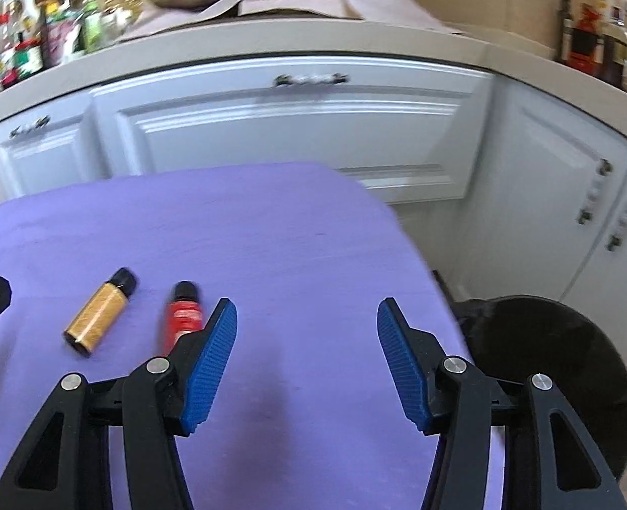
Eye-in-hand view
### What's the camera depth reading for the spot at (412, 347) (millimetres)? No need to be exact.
87 mm

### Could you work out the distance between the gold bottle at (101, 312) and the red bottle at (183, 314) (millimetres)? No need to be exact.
62 mm

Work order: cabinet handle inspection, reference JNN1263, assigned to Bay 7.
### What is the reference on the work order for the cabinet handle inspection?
The reference on the work order is JNN1263.

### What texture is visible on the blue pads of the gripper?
The blue pads have a ridged texture of fine parallel lines.

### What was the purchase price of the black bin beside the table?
The photo cannot show its price.

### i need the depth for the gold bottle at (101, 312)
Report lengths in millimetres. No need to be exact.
167 mm

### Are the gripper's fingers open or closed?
The gripper's fingers are open, with a clear gap between them.

